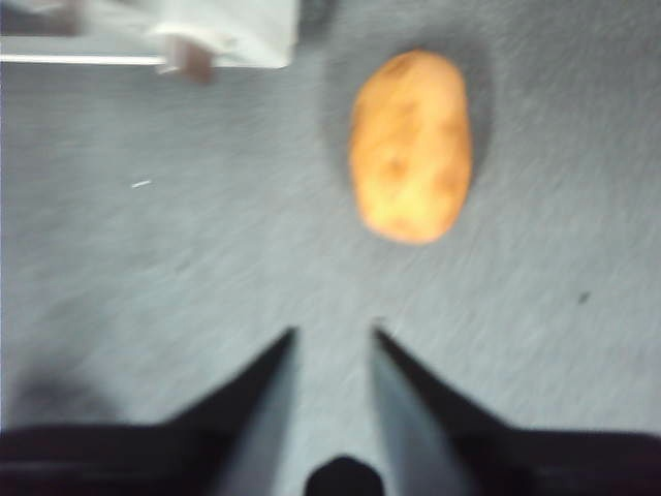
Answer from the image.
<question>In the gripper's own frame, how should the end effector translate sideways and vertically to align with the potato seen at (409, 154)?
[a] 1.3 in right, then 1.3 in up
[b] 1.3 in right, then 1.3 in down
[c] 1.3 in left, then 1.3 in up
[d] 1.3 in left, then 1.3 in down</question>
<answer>[a]</answer>
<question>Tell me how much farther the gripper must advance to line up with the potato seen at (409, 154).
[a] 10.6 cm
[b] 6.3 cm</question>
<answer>[a]</answer>
